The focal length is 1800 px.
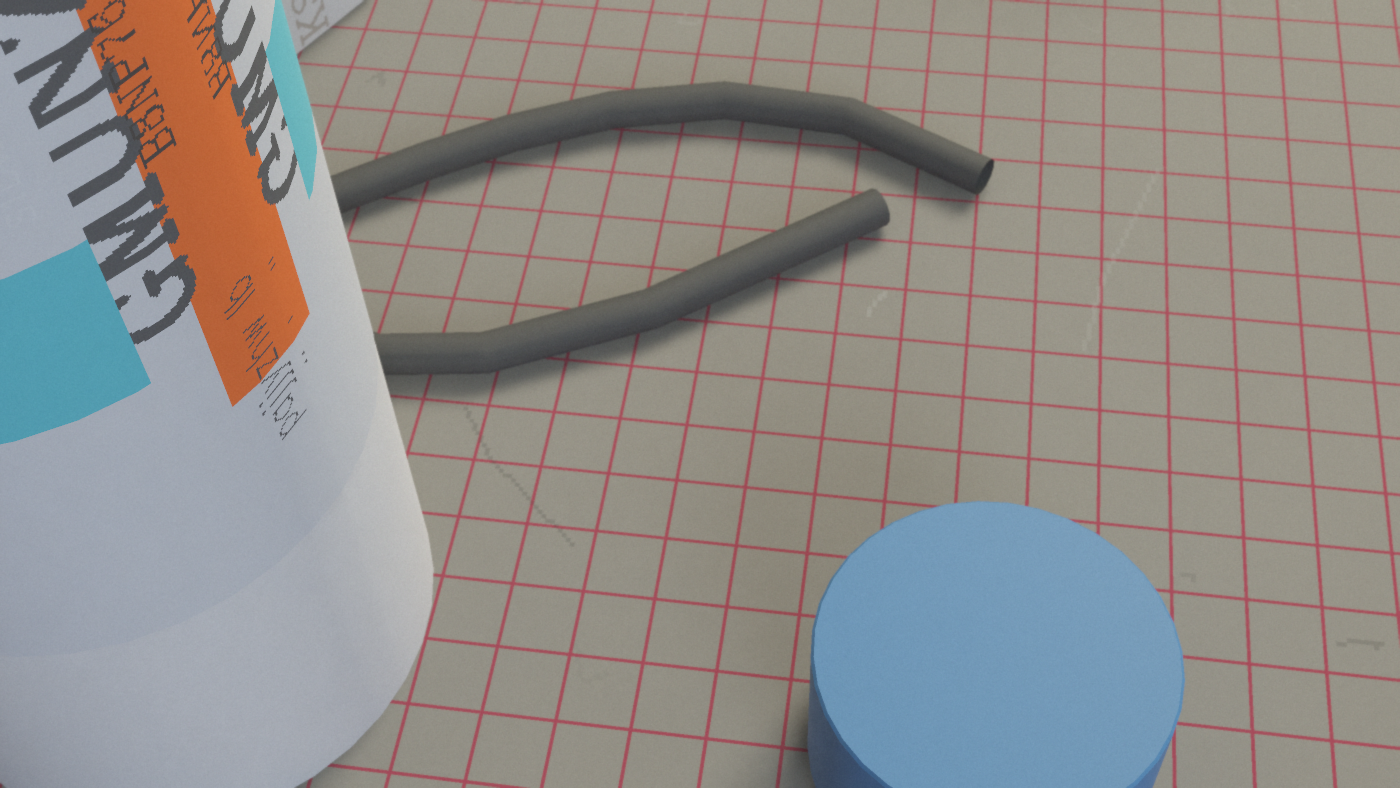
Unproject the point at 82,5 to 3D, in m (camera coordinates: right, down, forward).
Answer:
(-0.042, -0.027, 0.124)

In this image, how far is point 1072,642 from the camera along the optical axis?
19.0cm

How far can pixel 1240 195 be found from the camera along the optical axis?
25.8cm

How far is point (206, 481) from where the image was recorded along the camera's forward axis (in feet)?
0.532

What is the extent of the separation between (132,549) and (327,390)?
0.078 ft

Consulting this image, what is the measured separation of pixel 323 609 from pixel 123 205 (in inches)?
2.54

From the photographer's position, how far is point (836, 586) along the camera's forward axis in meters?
0.195

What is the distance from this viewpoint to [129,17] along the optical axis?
12.8 centimetres

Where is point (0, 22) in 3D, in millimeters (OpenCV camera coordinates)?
(-46, -25, 119)

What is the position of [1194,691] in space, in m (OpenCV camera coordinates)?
(0.058, 0.035, 0.210)

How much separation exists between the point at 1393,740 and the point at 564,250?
0.125 meters

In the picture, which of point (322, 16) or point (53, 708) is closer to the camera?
point (53, 708)

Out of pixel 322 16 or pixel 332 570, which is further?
pixel 322 16

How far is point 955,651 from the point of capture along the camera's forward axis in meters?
0.190

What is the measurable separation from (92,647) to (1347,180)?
0.183m

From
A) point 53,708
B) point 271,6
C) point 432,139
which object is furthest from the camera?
point 432,139

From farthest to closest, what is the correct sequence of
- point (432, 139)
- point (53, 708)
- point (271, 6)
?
point (432, 139)
point (53, 708)
point (271, 6)

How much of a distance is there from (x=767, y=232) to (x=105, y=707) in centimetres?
11.6

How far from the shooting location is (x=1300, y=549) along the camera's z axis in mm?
221

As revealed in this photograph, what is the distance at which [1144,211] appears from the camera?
10.09 inches

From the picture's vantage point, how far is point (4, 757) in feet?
0.638

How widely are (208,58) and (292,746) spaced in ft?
0.296
